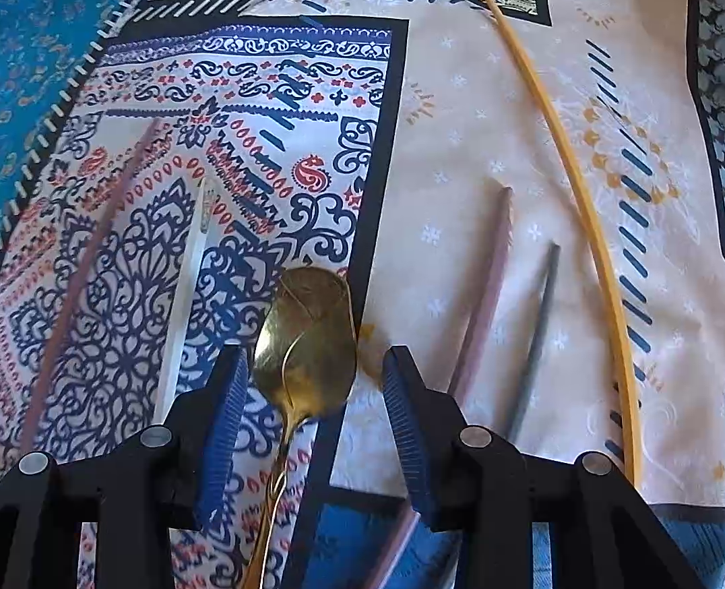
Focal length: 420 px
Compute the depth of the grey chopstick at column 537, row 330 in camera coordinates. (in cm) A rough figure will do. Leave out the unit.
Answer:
13
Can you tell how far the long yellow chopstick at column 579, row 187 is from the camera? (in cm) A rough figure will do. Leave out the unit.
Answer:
14
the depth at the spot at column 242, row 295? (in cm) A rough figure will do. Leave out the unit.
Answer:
14
